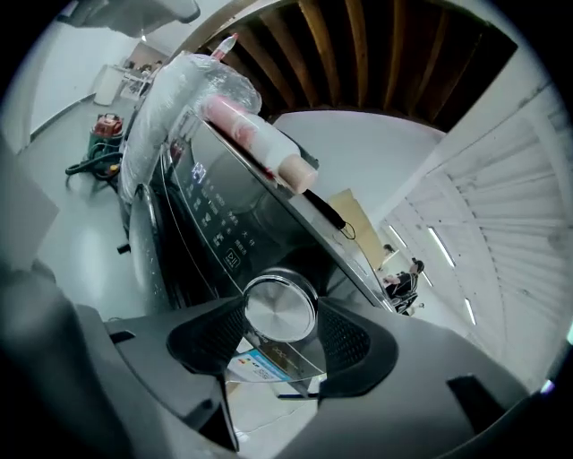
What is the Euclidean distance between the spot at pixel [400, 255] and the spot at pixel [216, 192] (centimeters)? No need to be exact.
~637cm
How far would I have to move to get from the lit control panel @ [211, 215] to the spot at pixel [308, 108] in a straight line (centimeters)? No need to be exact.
~185cm
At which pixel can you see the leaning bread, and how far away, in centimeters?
no leaning bread visible
